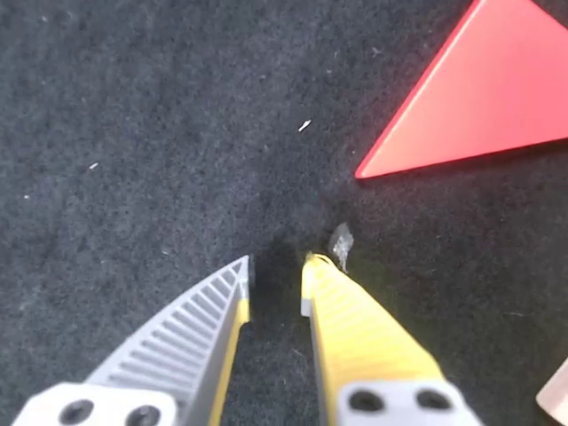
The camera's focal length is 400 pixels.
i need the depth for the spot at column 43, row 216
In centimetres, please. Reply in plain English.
The spot at column 43, row 216 lies at roughly 13.0 cm from the camera.
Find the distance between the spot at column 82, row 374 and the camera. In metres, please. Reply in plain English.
The spot at column 82, row 374 sits 0.139 m from the camera.
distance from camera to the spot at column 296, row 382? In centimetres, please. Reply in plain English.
The range from the camera to the spot at column 296, row 382 is 13.9 cm.
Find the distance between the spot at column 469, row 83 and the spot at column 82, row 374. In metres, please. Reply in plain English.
Going straight from the spot at column 469, row 83 to the spot at column 82, row 374 covers 0.154 m.
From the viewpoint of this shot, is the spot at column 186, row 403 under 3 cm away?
no
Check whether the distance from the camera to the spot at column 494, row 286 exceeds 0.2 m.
no
